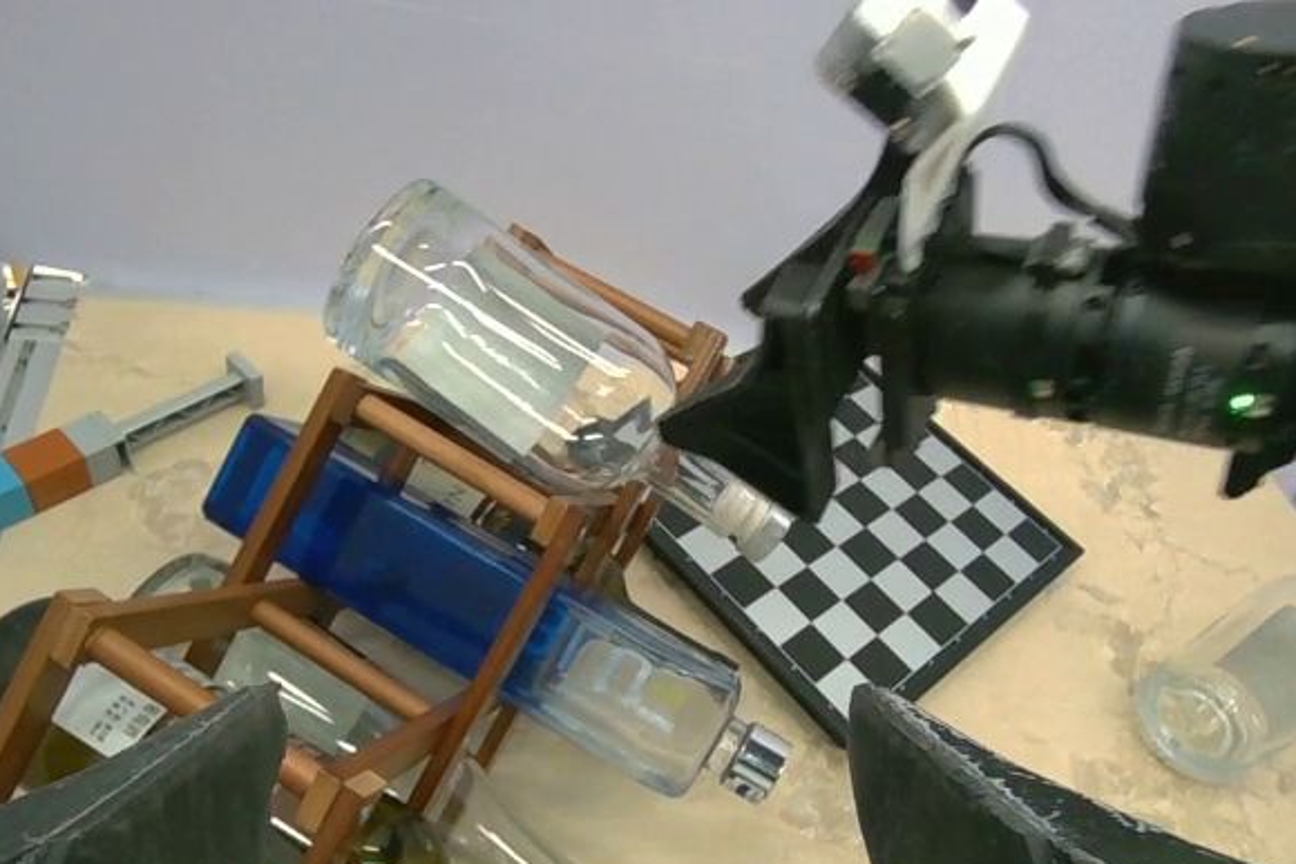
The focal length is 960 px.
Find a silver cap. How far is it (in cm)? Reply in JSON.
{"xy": [765, 749], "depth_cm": 44.8}
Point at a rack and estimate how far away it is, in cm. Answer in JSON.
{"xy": [99, 630], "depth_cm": 32.4}
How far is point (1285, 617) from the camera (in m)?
0.62
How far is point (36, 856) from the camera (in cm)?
8.3
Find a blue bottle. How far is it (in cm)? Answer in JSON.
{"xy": [620, 682], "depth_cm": 44.7}
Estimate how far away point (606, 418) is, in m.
0.45
